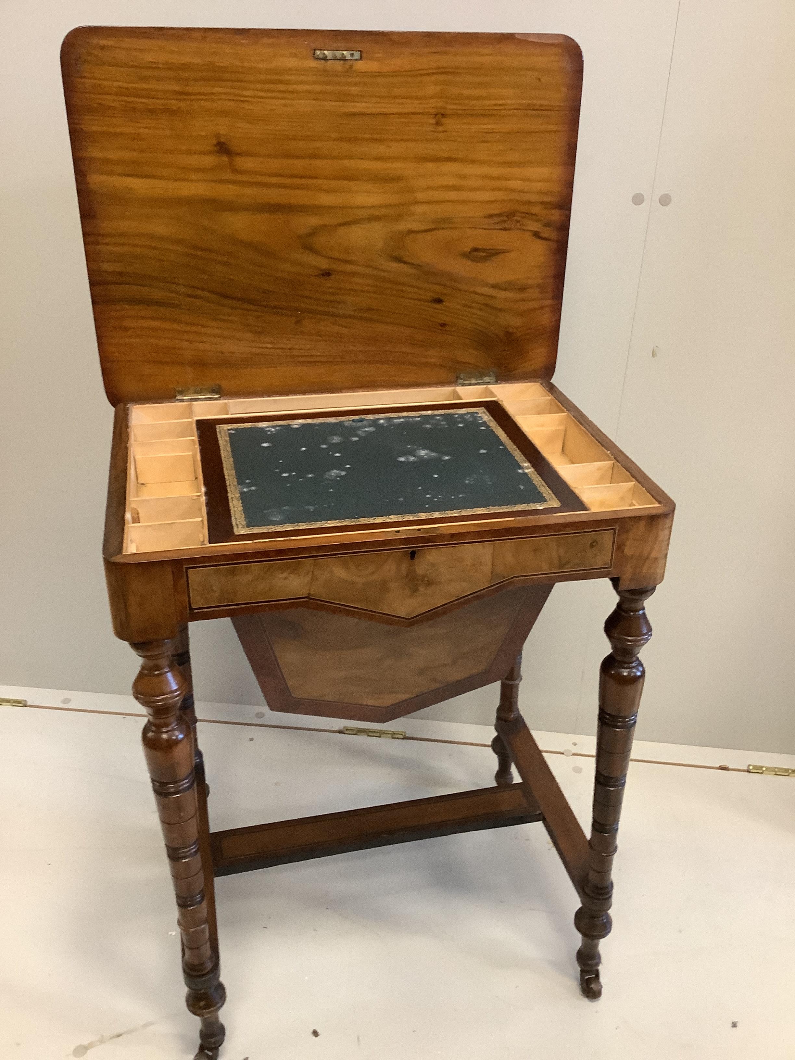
Give me the range from the camera to the hinged wooden lid @ (321, 205). No need to be exact. -> The hinged wooden lid @ (321, 205) is at a depth of 5 ft.
Estimate how far the compartment section @ (164, 479) lies from the drawer front @ (401, 574) in the physical scene. No need to be exact. -> Measured in 3D, the distance from the drawer front @ (401, 574) to the compartment section @ (164, 479) is 1 ft.
what depth is the compartment section @ (164, 479) at
No need to be exact. -> The camera depth at the compartment section @ (164, 479) is 5 ft.
